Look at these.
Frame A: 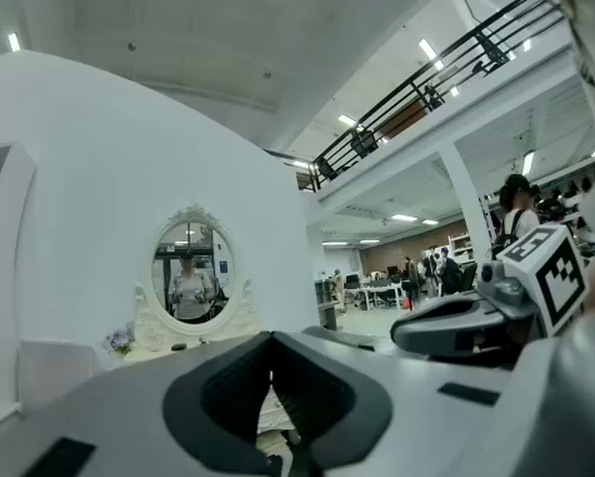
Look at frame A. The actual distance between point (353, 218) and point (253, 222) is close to 419 cm.
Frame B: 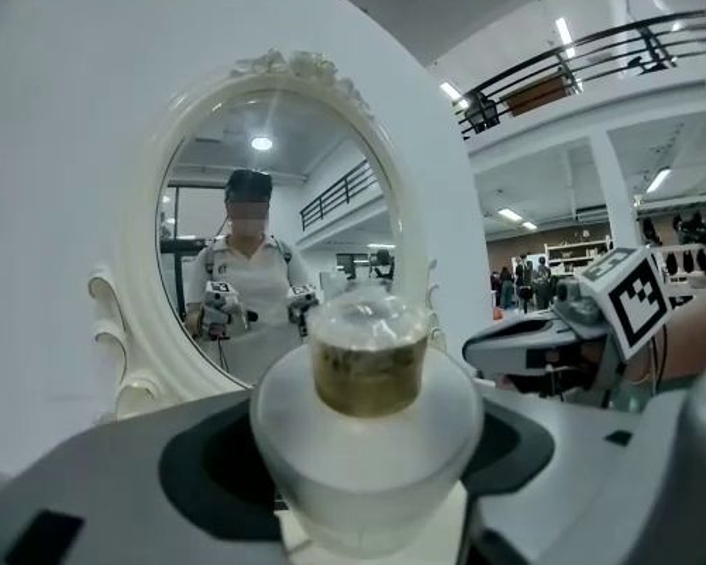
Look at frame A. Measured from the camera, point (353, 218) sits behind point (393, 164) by 211 cm.
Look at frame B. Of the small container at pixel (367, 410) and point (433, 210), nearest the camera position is the small container at pixel (367, 410).
